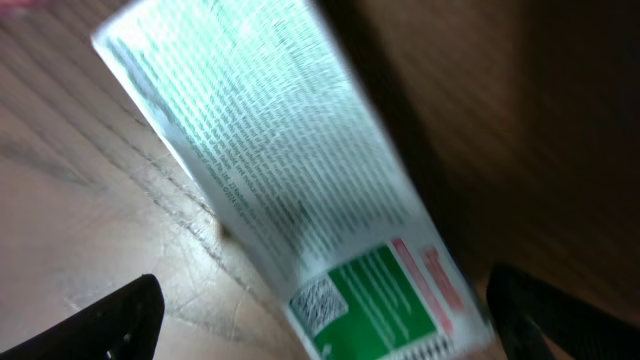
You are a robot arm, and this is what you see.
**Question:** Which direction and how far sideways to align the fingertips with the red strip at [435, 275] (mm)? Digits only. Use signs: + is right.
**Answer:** +33

